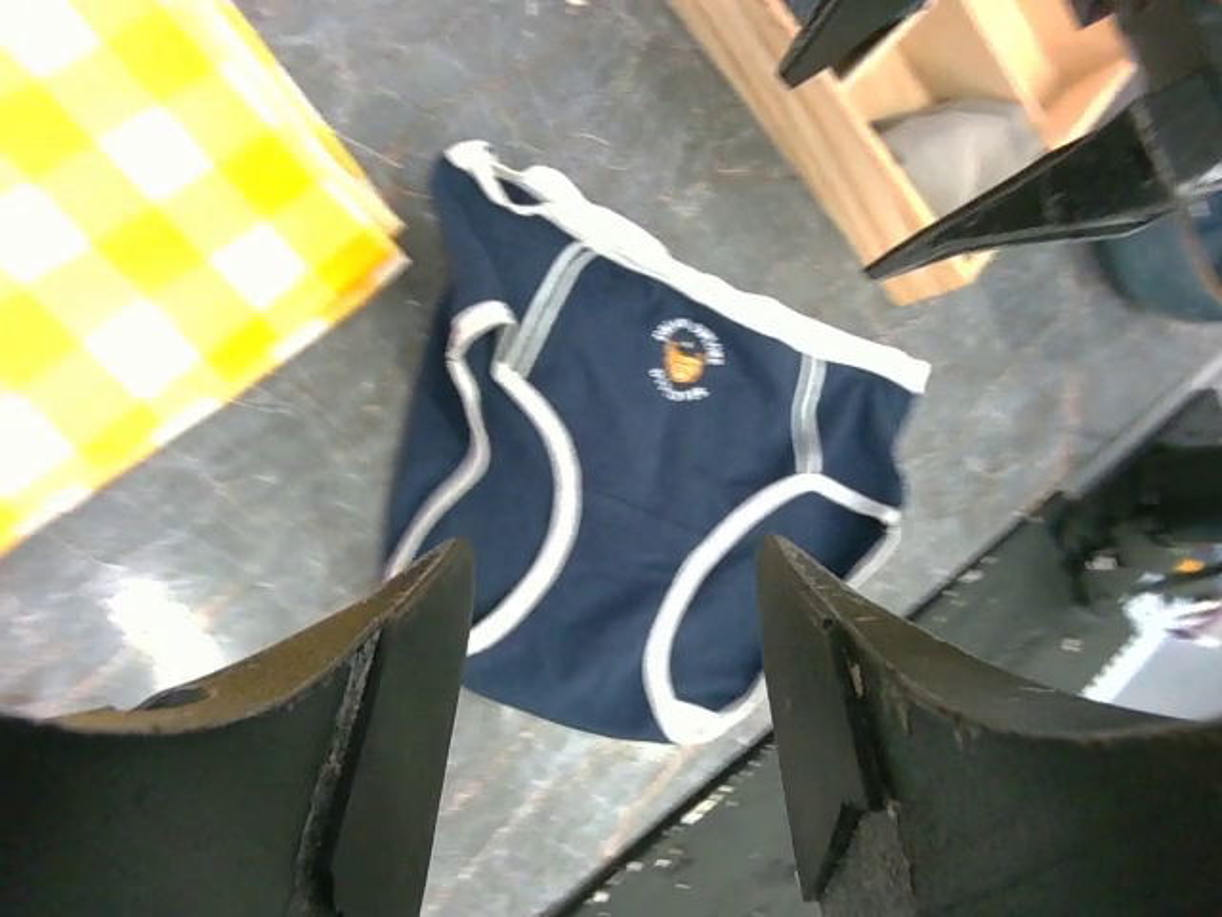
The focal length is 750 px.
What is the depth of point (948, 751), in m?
0.061
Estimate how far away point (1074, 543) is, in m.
0.452
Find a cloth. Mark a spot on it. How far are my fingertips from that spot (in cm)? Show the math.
Where the fingertips would meet: pixel (613, 555), depth ≈ 14.9 cm
Cloth: pixel (625, 419), depth ≈ 34.0 cm
Ahead = object depth − fingertip depth = 34.0 − 14.9 = 19.1 cm
Right of the fingertips ≈ 0.3 cm
Down from the fingertips ≈ -3.8 cm
Total distance = √(ahead² + right² + down²) = √(19.1² + 0.3² + (-3.8)²) = 19.5 cm
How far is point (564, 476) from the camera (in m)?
0.327
